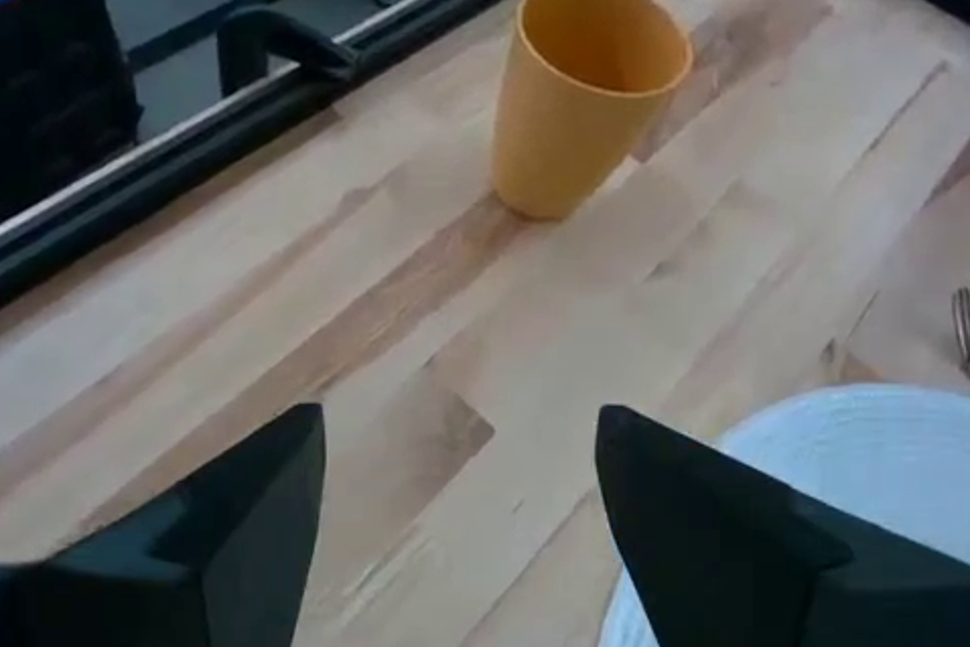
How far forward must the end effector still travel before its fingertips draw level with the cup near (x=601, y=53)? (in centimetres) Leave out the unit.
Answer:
25.5
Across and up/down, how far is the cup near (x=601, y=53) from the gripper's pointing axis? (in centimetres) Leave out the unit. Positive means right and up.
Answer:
[8.9, 6.7]
